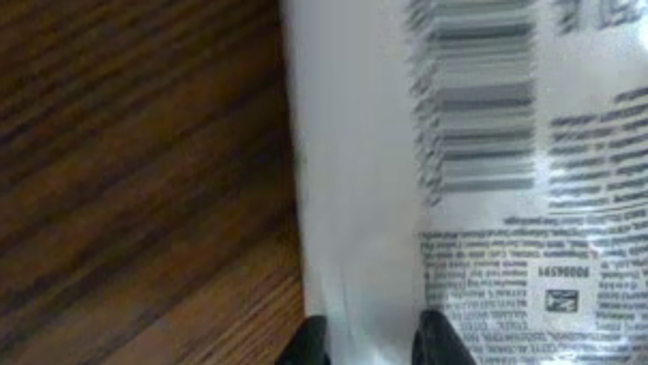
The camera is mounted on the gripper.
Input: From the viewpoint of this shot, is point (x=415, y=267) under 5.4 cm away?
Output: no
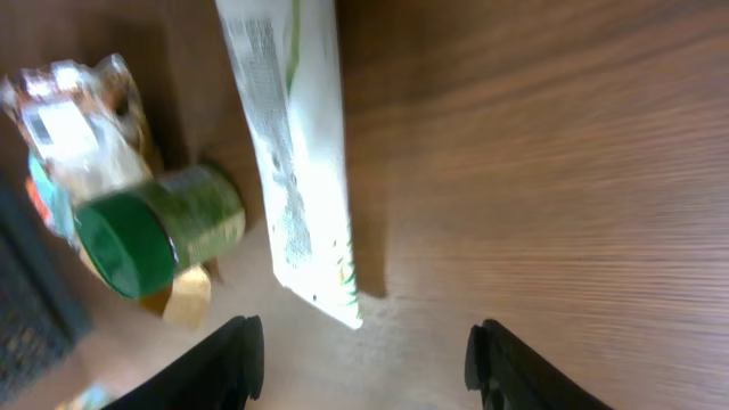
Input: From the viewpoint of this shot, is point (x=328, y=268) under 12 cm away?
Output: no
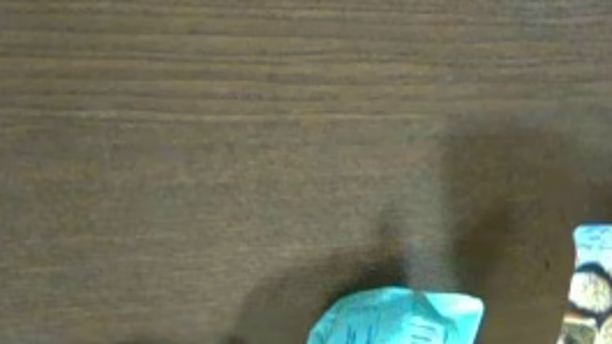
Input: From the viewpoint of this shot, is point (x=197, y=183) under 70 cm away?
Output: yes
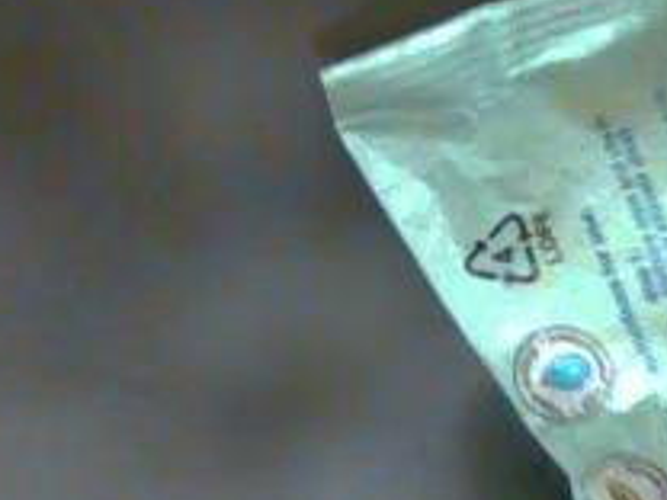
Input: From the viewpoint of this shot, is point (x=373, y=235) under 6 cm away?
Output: no
